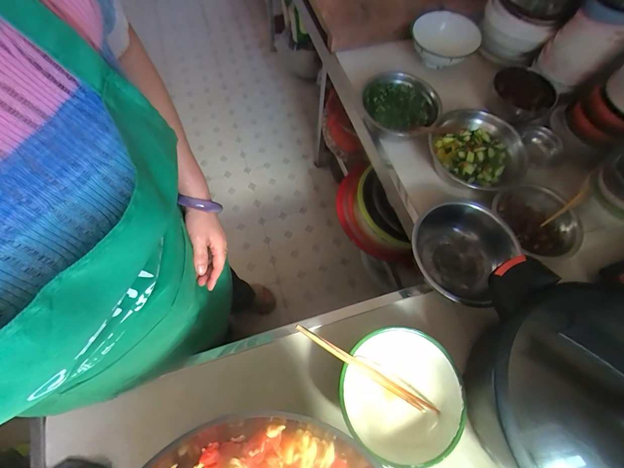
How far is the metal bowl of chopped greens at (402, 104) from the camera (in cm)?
72.5
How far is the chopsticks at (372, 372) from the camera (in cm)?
45.9
